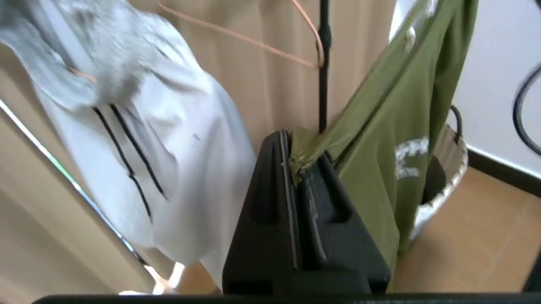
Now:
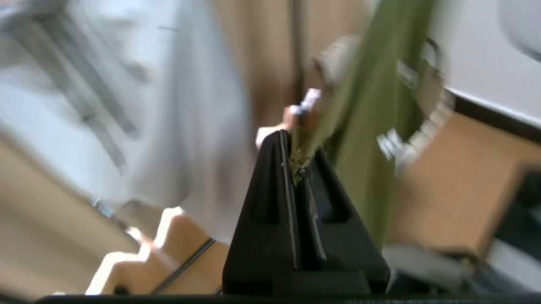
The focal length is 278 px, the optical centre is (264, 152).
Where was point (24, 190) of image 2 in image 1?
[62, 221]
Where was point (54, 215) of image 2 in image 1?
[82, 246]
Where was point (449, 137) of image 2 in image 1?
[472, 195]
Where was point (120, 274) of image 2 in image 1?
out of view
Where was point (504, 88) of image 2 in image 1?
[528, 149]
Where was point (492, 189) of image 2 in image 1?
[522, 255]
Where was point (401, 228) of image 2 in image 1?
[422, 288]
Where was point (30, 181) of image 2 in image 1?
[69, 213]
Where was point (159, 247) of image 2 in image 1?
[172, 287]
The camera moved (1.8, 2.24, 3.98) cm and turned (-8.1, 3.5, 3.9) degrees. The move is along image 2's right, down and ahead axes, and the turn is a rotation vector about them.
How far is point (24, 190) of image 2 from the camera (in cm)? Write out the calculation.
Same point in image 1: (62, 221)
Lens distortion: small
With the camera's turn undone = (62, 221) rotated by (8.1, -3.5, -3.9) degrees = (45, 197)
Disparity in x = 45 - 24 = 21 px
Pixels from centre = 45 - 264 = -219 px
Depth = (focal length * move right - pixels from centre * move ahead) / disparity = (278 * 1.8 - (-219) * 3.98) / 21 = (500.4 - (-871.62)) / 21 = 1372.02 / 21 = 65.3 cm
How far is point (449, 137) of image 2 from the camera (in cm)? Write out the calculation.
Same point in image 1: (472, 195)
Lens distortion: small
With the camera's turn undone = (472, 195) rotated by (8.1, -3.5, -3.9) degrees = (446, 141)
Disparity in y = 141 - 137 = 4 px, too small to triangulate
Depth by eye ~ 119.1 cm
